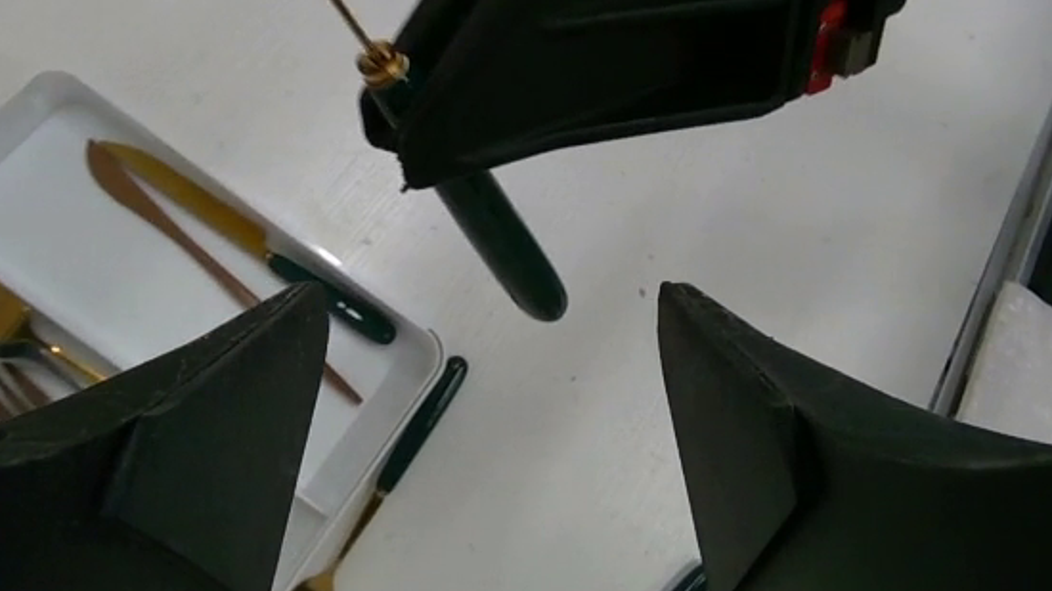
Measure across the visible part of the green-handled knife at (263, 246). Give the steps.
Actual size: about 19.3 cm
Opposite edges: (113, 141), (394, 338)
Size in pixels = sqrt((394 - 113)^2 + (338 - 141)^2) = 343 px
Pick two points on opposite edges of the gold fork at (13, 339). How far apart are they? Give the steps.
Actual size: about 2.5 cm
Opposite edges: (0, 357), (32, 316)
Size in pixels = sqrt((32 - 0)^2 + (357 - 316)^2) = 52 px
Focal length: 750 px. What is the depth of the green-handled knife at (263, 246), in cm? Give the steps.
Depth = focal length * actual size / size in pixels = 750 * 19.3 / 343 = 42.2 cm
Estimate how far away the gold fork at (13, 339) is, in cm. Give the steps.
Depth = focal length * actual size / size in pixels = 750 * 2.5 / 52 = 36.1 cm
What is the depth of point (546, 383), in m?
0.444
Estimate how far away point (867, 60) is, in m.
0.149
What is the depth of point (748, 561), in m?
0.091
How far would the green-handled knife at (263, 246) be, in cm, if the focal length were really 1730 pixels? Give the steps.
Depth = focal length * actual size / size in pixels = 1730 * 19.3 / 343 = 97.3 cm
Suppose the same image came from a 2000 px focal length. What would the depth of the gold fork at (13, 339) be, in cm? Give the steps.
Depth = focal length * actual size / size in pixels = 2000 * 2.5 / 52 = 96.2 cm
